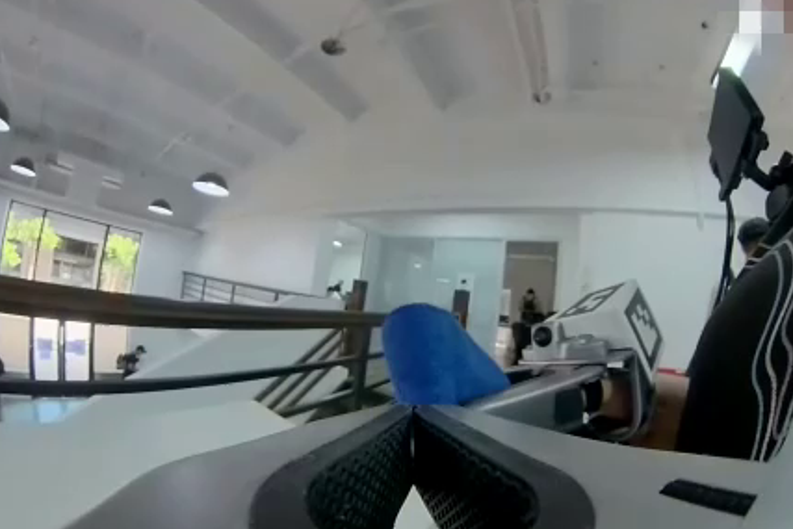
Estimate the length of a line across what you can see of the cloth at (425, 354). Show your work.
Actual size ≈ 6.1 cm
Edges: (385, 354), (485, 354)
Apparent size = 485 − 385 = 100 px
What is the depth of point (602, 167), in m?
2.46
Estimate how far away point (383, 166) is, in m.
3.69
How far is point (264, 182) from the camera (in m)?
4.83
